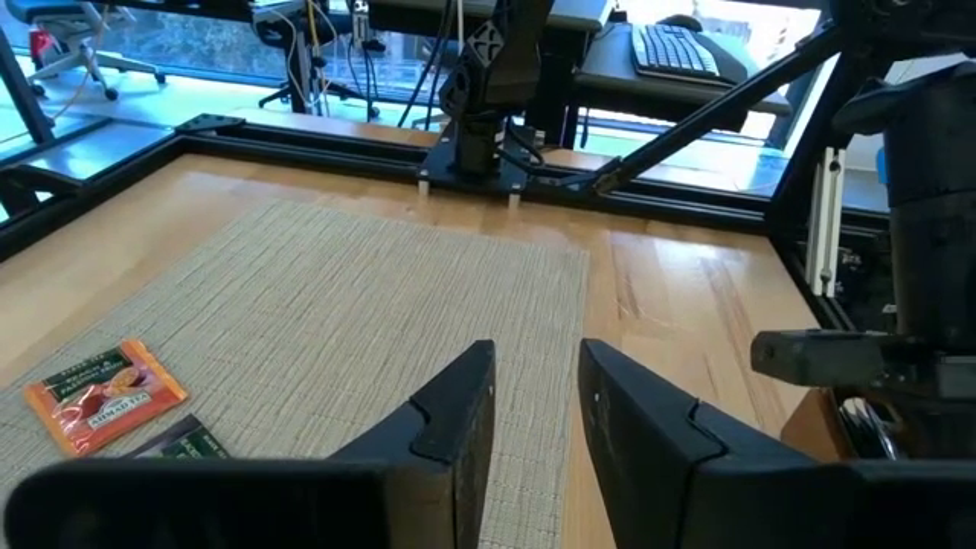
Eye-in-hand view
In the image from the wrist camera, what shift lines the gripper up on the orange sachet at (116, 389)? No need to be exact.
left: 26 centimetres and down: 13 centimetres
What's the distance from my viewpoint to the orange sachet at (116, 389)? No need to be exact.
33 centimetres
